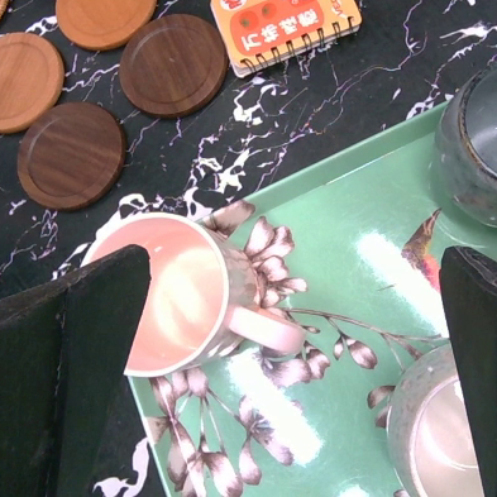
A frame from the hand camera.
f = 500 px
<question>which object is closer to the fingertips, the small orange notebook or the pink mug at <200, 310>? just the name please.</question>
<answer>pink mug</answer>
<question>Picture-wise, is the brown coaster at <73, 148> up or down from the pink mug?</question>
<answer>up</answer>
<question>To place the brown coaster at <73, 148> at the small orange notebook, which direction across the image would it travel, left or right?</question>
<answer>right</answer>
